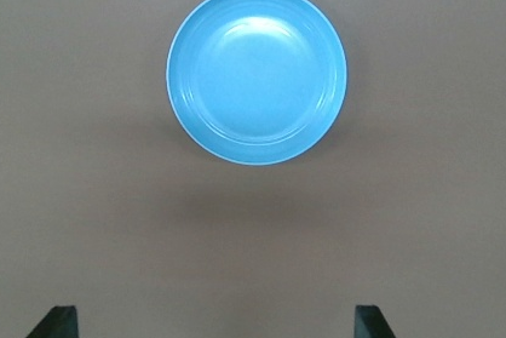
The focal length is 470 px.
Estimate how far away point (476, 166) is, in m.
0.556
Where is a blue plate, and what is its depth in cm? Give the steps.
Location: (257, 75)
Opposite edges: (166, 75), (346, 75)
Size in the image = 346 - 166 = 180 px
True size: about 19.8 cm
Distance = focal length * true size / size in the image = 470 * 19.8 / 180 = 51.7 cm
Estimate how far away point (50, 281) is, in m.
0.610
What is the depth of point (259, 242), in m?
0.588
